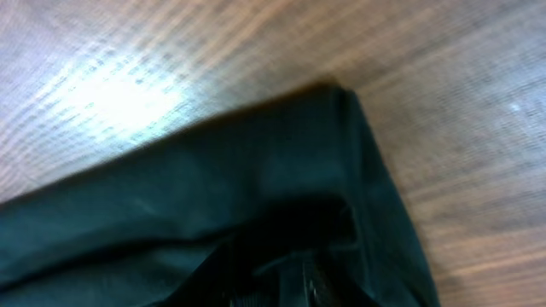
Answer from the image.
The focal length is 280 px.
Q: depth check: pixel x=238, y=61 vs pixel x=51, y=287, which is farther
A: pixel x=51, y=287
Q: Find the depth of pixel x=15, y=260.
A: roughly 6.5 in
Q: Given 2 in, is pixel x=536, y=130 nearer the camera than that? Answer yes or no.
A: no
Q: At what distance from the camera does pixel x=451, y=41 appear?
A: roughly 2.9 in
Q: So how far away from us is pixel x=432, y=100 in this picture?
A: roughly 3.3 in
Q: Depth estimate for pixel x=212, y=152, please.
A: roughly 4.1 in
